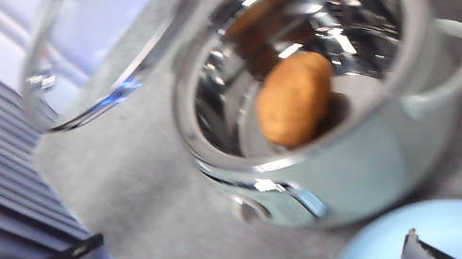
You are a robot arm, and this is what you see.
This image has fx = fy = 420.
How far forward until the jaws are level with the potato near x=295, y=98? 25.7 cm.
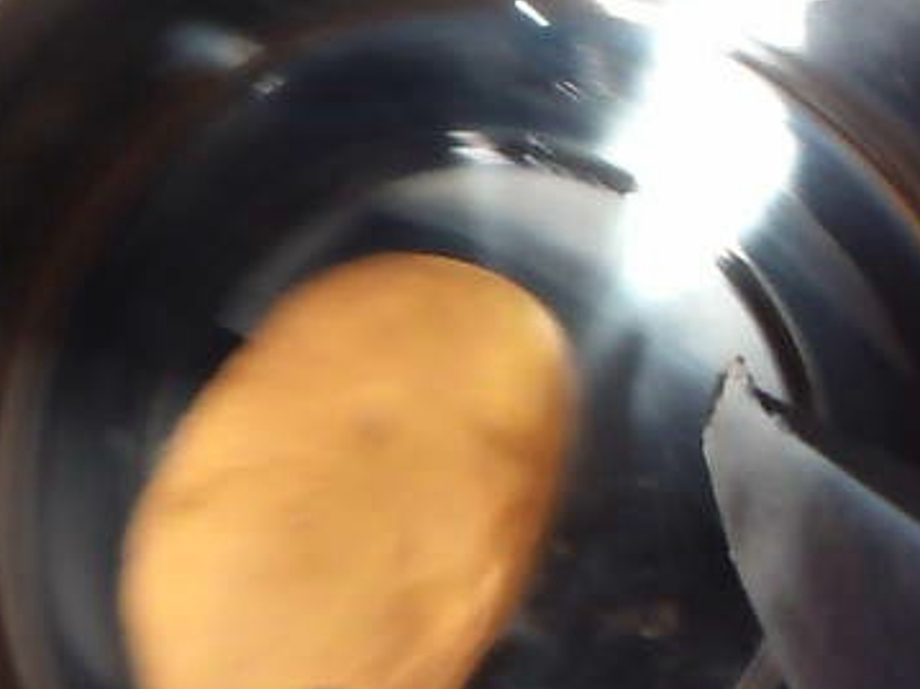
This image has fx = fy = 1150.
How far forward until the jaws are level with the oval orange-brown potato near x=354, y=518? 2.2 cm.
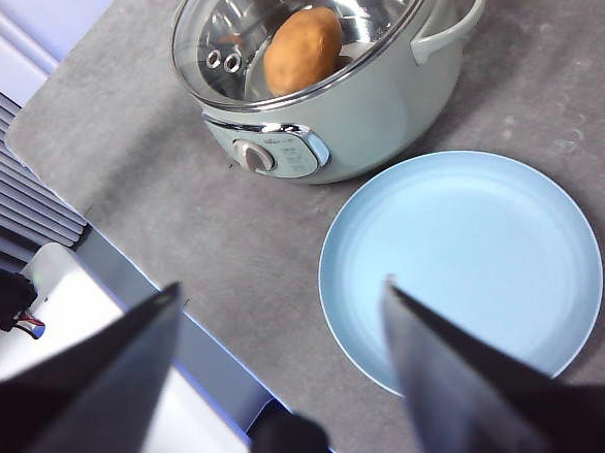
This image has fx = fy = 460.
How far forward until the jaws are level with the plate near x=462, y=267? 20.7 cm.
